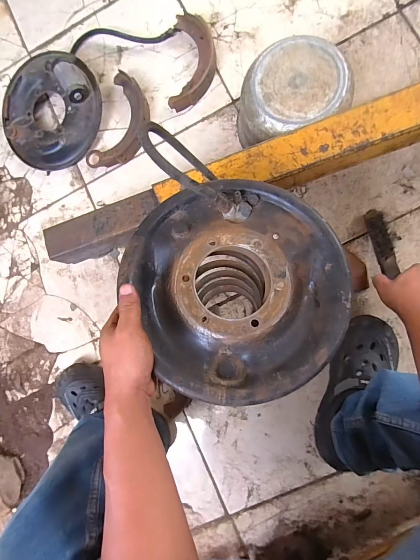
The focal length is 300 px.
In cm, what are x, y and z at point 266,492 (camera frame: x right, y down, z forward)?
(11.4, 43.4, 62.1)

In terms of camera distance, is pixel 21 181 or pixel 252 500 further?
pixel 21 181

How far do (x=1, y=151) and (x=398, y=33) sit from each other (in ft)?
3.152

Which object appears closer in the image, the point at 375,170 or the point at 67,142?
the point at 375,170

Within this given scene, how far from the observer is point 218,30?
701 millimetres

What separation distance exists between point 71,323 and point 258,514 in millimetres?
578

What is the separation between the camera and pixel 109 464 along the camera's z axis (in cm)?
28.1

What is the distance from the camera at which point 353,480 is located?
0.600 m

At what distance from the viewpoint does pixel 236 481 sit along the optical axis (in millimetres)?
630

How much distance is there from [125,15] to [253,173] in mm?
607

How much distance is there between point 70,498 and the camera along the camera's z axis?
36.4 cm

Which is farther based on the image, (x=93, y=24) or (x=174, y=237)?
(x=93, y=24)

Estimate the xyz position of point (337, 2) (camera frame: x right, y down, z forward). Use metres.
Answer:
(0.278, -0.605, 0.663)

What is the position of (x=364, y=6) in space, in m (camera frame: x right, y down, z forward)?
(0.332, -0.585, 0.651)

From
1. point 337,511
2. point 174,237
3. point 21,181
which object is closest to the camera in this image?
point 174,237

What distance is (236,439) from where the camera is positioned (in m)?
0.639

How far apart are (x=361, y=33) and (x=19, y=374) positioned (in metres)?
1.098

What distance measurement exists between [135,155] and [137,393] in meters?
0.593

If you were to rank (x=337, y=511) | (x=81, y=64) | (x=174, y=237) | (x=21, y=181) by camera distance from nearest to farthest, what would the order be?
(x=174, y=237), (x=337, y=511), (x=81, y=64), (x=21, y=181)

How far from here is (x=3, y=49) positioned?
795 millimetres

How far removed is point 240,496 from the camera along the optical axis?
625 mm

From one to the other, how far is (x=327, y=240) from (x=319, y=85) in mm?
350

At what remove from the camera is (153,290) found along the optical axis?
383 mm
